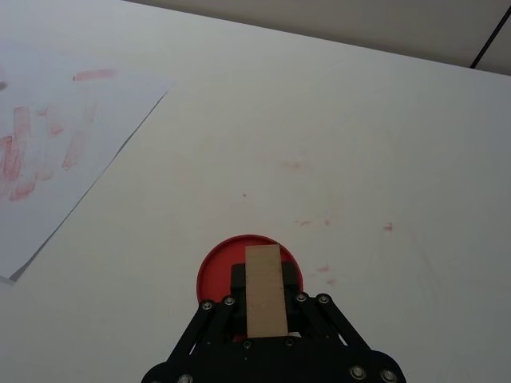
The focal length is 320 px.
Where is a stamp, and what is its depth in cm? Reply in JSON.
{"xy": [264, 289], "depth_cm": 14.5}
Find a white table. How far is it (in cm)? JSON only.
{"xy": [359, 135], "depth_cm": 27.7}
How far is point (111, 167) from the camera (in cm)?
25.7
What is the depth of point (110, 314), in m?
0.194
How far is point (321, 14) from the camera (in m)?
0.335
